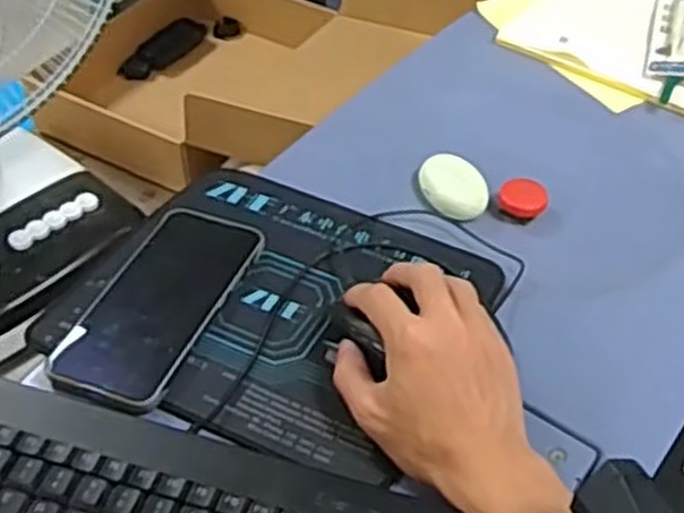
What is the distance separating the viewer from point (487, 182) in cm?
70.0

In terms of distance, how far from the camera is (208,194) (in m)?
0.660

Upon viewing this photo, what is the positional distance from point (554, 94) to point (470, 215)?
16.8 cm

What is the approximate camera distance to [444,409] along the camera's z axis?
1.511 ft

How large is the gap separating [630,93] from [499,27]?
0.492 ft

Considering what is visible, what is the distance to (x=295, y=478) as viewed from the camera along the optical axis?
46.0cm

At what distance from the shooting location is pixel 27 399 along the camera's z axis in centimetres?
49.0

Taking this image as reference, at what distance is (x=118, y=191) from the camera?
3.329 feet

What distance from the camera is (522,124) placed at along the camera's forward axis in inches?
29.60

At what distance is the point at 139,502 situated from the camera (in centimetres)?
44.8

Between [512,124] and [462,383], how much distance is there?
352mm

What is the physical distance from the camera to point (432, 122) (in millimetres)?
752

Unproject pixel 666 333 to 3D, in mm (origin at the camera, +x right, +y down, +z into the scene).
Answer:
(223, 53, 580)

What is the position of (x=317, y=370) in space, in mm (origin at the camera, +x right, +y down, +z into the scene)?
(-14, 71, 539)

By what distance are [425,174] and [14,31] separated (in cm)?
44.9

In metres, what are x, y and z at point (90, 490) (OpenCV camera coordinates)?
(-0.129, 0.121, 0.454)
